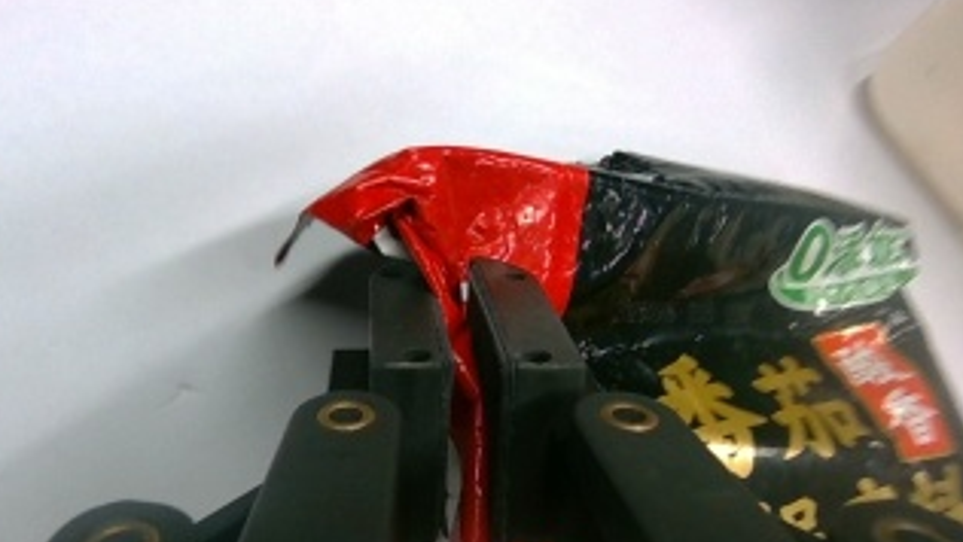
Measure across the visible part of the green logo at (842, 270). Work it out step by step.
Actual size ≈ 1.7 cm
Edge pixels: (842, 229), (842, 306)
Apparent size = 306 - 229 = 77 px
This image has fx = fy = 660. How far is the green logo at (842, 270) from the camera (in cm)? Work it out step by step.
Depth = focal length · actual size / apparent size = 660 · 1.7 / 77 = 14.6 cm
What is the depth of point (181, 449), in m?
0.111
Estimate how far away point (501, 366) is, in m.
0.081
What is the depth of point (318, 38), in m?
0.153
